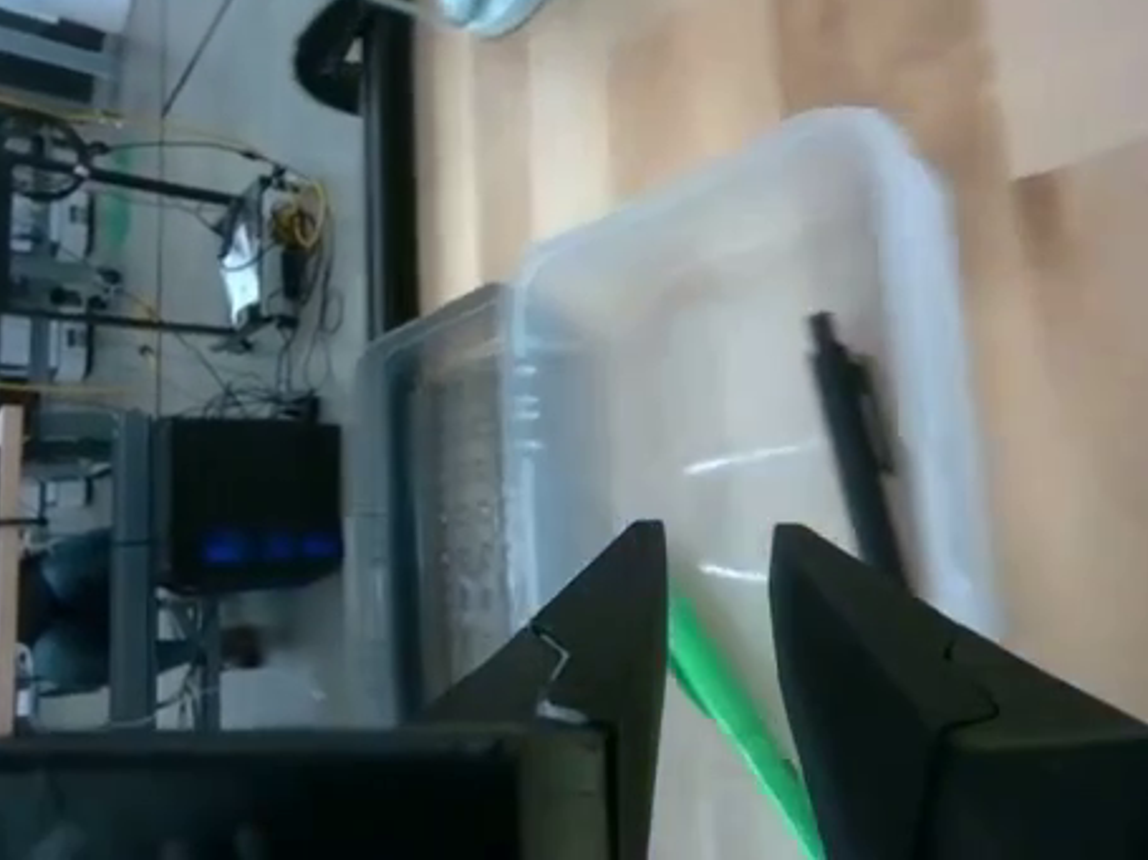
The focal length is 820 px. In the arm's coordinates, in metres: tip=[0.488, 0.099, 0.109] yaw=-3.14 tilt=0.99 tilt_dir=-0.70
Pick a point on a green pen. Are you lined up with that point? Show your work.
Green pen: at (700, 669)
Where the gripper would land if lowered vertically: (962, 566)
Offset right in the image ≈ -0.087 m
Offset up in the image ≈ -0.025 m
Image right, in the arm's axes = (cos(yaw), sin(yaw)) = (cos(-3.14), sin(-3.14)) = (-1.000, -0.002)
Image up, in the arm's axes = (-sin(yaw), cos(yaw)) = (0.002, -1.000)
Move = offset right × image right + offset up × image up = -0.087 × (-1.000, -0.002) + (-0.025) × (0.002, -1.000) = (0.087, 0.025) m
New position = tip + move = (0.488, 0.099) + (0.087, 0.025) = (0.575, 0.124) m
Length of the move = √(0.087² + 0.025²) = 0.091 m
Lined up (within 0.02 m)? 0.091 ≥ 0.02, so no
